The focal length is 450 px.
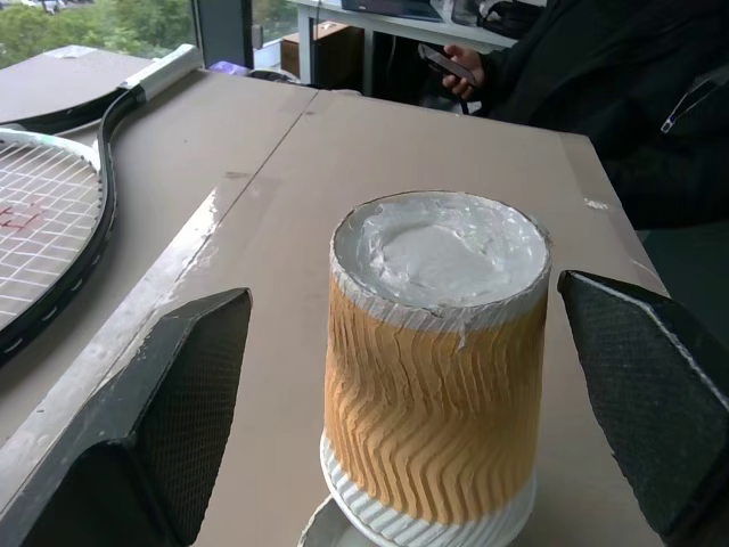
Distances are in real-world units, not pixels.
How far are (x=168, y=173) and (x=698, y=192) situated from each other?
0.71 metres

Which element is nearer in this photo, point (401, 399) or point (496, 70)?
point (401, 399)

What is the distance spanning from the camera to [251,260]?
0.34 m

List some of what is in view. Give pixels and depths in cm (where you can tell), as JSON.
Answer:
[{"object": "seated person", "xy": [615, 80]}, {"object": "cup", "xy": [436, 364], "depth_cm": 9.8}]

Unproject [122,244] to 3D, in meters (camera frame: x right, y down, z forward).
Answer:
(-0.185, -0.025, 0.342)

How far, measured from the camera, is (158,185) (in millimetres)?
411

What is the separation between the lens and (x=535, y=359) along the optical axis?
0.361ft

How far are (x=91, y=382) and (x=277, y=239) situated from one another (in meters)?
0.17

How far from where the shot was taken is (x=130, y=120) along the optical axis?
0.50 meters

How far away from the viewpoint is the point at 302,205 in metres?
0.41

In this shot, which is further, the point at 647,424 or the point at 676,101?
the point at 676,101

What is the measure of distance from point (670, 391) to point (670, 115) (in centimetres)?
77.7

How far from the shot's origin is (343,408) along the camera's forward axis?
0.386ft

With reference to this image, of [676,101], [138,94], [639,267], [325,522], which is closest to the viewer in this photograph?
[325,522]

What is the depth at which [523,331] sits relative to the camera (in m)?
0.10

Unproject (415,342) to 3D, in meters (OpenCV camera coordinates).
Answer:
(0.011, 0.014, 0.096)

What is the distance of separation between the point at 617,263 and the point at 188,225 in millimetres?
377

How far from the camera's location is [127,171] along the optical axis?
0.42 meters
